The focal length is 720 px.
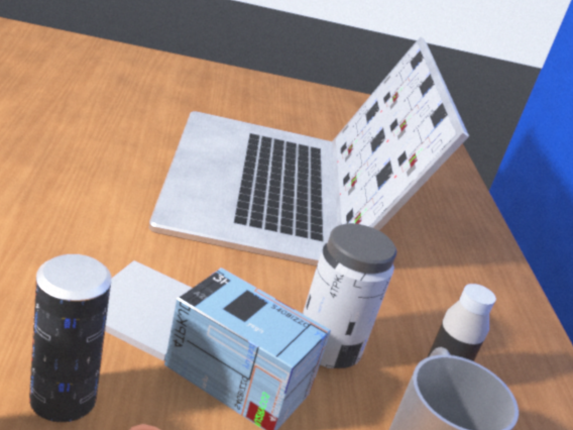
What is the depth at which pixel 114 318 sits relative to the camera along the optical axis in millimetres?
678

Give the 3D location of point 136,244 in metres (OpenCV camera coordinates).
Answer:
(-0.167, 0.033, 0.800)

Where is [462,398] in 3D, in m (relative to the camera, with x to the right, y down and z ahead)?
(0.157, 0.164, 0.641)

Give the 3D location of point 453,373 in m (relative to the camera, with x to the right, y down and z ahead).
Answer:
(0.147, 0.140, 0.632)

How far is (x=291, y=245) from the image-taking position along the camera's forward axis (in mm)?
848

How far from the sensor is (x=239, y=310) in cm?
61.6

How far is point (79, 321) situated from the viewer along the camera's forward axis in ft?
1.692

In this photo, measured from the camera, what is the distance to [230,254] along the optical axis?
825 mm

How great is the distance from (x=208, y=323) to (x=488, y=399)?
0.252 meters

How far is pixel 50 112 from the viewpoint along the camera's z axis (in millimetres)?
1025

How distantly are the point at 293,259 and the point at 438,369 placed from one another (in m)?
0.259

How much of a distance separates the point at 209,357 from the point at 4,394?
0.169m

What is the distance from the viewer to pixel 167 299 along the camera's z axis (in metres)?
0.719

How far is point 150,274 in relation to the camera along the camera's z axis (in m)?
0.748

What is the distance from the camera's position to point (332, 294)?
0.653 m

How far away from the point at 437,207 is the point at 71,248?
0.533 metres

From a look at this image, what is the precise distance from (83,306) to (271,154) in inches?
22.37
